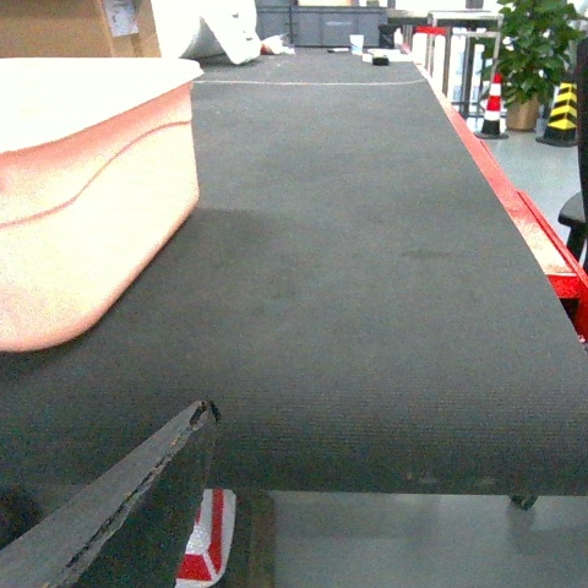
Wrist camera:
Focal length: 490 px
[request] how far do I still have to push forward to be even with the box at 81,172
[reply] ~20.6 cm
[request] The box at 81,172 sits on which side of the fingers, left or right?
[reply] left
